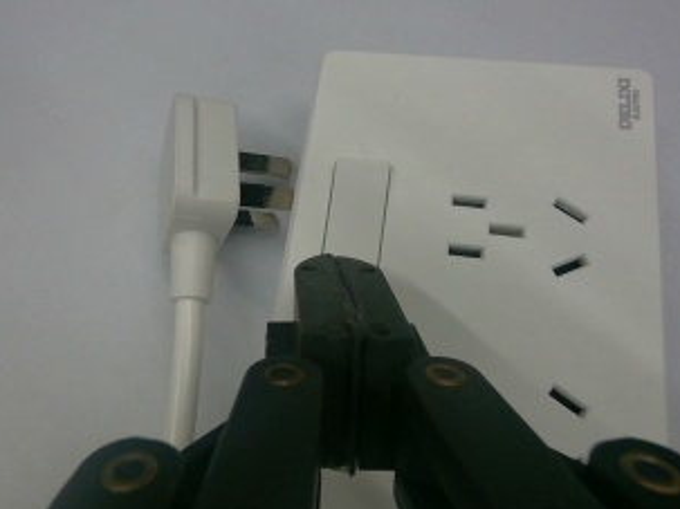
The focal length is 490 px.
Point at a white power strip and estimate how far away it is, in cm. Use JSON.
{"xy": [479, 173], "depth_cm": 11.7}
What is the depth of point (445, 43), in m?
0.157
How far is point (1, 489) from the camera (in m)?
0.134
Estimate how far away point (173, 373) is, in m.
0.113
